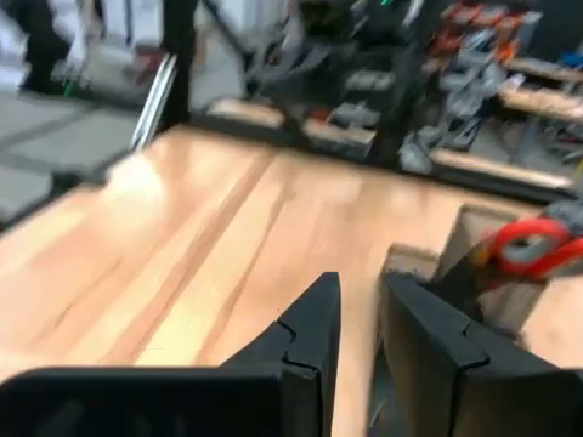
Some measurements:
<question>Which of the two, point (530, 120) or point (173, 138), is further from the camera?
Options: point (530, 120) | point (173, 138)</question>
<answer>point (530, 120)</answer>
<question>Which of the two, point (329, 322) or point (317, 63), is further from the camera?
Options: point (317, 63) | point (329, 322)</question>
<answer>point (317, 63)</answer>
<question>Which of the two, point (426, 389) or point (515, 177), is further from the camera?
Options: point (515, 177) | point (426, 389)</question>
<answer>point (515, 177)</answer>
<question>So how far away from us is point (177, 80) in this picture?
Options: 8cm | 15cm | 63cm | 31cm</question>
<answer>63cm</answer>
